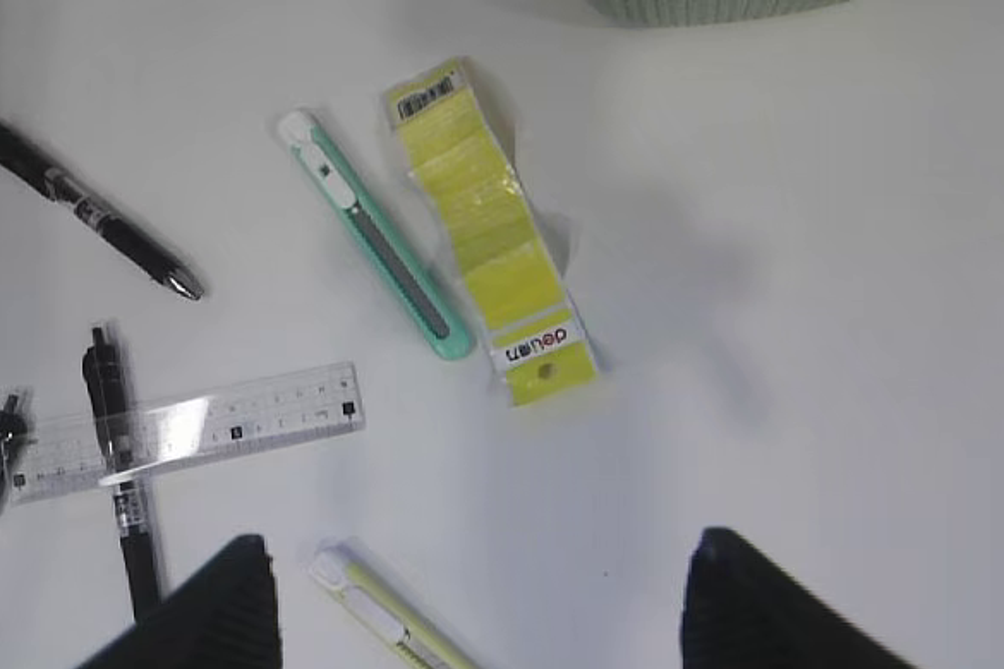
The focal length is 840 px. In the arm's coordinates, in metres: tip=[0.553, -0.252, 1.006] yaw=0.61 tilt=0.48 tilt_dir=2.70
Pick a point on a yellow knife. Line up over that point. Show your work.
Yellow knife: at (445, 666)
Where the gripper would land: (601, 437)
Offset right in the image ~ -0.060 m
Offset up in the image ~ -0.090 m
Image right, in the arm's axes = (cos(yaw), sin(yaw)) = (cos(0.61), sin(0.61)) = (0.820, 0.573)
Image up, in the arm's axes = (-sin(yaw), cos(yaw)) = (-0.573, 0.820)
Move = offset right * image right + offset up * image up = -0.060 * (0.820, 0.573) + (-0.090) * (-0.573, 0.820) = (0.002, -0.108) m
New position = tip + move = (0.553, -0.252) + (0.002, -0.108) = (0.555, -0.360) m
Length of the move = sqrt(0.002**2 + (-0.108)**2) = 0.108 m
Lined up already (within 0.02 m)? 0.108 >= 0.02, so no
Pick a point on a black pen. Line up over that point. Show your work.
Black pen: at (119, 481)
Where the gripper would land: (601, 437)
Offset right in the image ~ -0.209 m
Offset up in the image ~ -0.021 m
Image right, in the arm's axes = (cos(yaw), sin(yaw)) = (cos(0.61), sin(0.61)) = (0.820, 0.573)
Image up, in the arm's axes = (-sin(yaw), cos(yaw)) = (-0.573, 0.820)
Move = offset right * image right + offset up * image up = -0.209 * (0.820, 0.573) + (-0.021) * (-0.573, 0.820) = (-0.159, -0.137) m
New position = tip + move = (0.553, -0.252) + (-0.159, -0.137) = (0.394, -0.389) m
Length of the move = sqrt((-0.159)**2 + (-0.137)**2) = 0.210 m
Lined up already (within 0.02 m)? 0.210 >= 0.02, so no
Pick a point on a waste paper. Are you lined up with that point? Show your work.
Waste paper: at (488, 241)
Where the gripper would land: (601, 437)
Offset right in the image ~ -0.044 m
Offset up in the image ~ 0.078 m
Image right, in the arm's axes = (cos(yaw), sin(yaw)) = (cos(0.61), sin(0.61)) = (0.820, 0.573)
Image up, in the arm's axes = (-sin(yaw), cos(yaw)) = (-0.573, 0.820)
Move = offset right * image right + offset up * image up = -0.044 * (0.820, 0.573) + 0.078 * (-0.573, 0.820) = (-0.081, 0.039) m
New position = tip + move = (0.553, -0.252) + (-0.081, 0.039) = (0.472, -0.213) m
Length of the move = sqrt((-0.081)**2 + 0.039**2) = 0.090 m
Lined up (within 0.02 m)? 0.090 >= 0.02, so no
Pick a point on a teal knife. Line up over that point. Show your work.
Teal knife: at (373, 232)
Where the gripper would land: (601, 437)
Offset right in the image ~ -0.094 m
Offset up in the image ~ 0.084 m
Image right, in the arm's axes = (cos(yaw), sin(yaw)) = (cos(0.61), sin(0.61)) = (0.820, 0.573)
Image up, in the arm's axes = (-sin(yaw), cos(yaw)) = (-0.573, 0.820)
Move = offset right * image right + offset up * image up = -0.094 * (0.820, 0.573) + 0.084 * (-0.573, 0.820) = (-0.125, 0.015) m
New position = tip + move = (0.553, -0.252) + (-0.125, 0.015) = (0.428, -0.237) m
Length of the move = sqrt((-0.125)**2 + 0.015**2) = 0.126 m
Lined up already (within 0.02 m)? 0.126 >= 0.02, so no
